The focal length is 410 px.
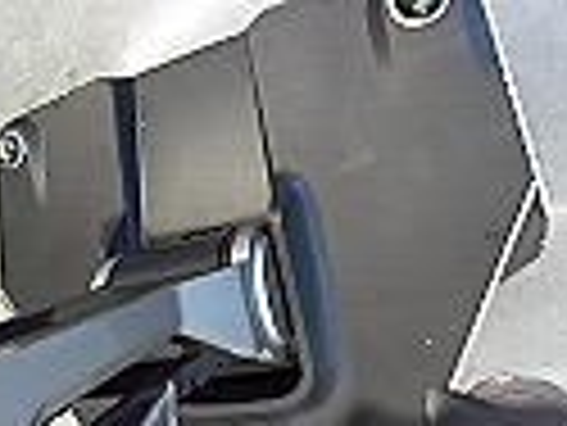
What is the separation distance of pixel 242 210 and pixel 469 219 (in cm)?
22.8

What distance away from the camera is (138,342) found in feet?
0.729

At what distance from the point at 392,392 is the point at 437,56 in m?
0.310

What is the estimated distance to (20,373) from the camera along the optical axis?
16.0 centimetres

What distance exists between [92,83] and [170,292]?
38.4cm

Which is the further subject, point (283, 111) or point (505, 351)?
point (505, 351)

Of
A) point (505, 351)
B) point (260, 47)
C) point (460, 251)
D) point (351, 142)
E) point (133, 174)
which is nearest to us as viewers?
point (460, 251)

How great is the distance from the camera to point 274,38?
44.3cm

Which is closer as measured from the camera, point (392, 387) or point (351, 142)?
point (392, 387)

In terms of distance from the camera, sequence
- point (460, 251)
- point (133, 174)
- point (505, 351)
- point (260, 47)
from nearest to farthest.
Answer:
point (460, 251), point (260, 47), point (133, 174), point (505, 351)

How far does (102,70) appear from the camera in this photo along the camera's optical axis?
0.799m

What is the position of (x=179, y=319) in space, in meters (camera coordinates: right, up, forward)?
(-0.067, -0.069, 0.260)

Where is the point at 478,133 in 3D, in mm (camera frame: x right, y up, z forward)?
(172, 71, 381)

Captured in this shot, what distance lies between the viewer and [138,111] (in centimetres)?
54.0

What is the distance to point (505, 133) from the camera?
0.375 metres

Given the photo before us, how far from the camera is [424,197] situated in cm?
38.7

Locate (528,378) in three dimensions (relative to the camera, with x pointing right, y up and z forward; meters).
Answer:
(0.345, -0.236, 0.613)

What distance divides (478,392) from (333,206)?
0.402 m

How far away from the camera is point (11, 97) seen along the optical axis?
86.9cm

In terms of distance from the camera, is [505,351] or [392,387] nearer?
[392,387]

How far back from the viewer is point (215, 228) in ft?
1.554

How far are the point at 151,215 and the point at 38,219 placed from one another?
0.165m

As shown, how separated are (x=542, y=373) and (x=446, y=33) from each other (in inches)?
19.70
